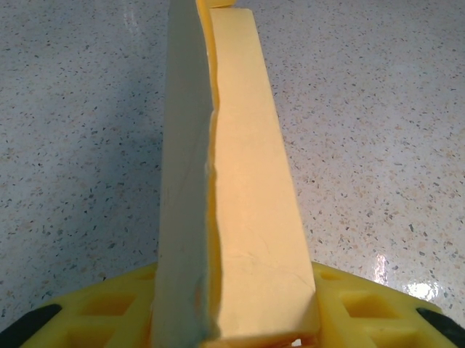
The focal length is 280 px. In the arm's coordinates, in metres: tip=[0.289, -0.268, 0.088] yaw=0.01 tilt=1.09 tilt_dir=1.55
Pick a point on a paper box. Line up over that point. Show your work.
Paper box: at (247, 181)
Where the gripper would land: (236, 277)
Offset right in the image ≈ 0.001 m
Offset up in the image ≈ 0.018 m
Image right, in the arm's axes = (cos(yaw), sin(yaw)) = (cos(0.01), sin(0.01)) = (1.000, 0.010)
Image up, in the arm's axes = (-sin(yaw), cos(yaw)) = (-0.010, 1.000)
Move = offset right × image right + offset up × image up = 0.001 × (1.000, 0.010) + 0.018 × (-0.010, 1.000) = (0.001, 0.018) m
Target = tip + move = (0.289, -0.268) + (0.001, 0.018) = (0.290, -0.250) m
Length of the move = √(0.001² + 0.018²) = 0.018 m
Already lined up (within 0.02 m)? 0.018 < 0.02, so yes
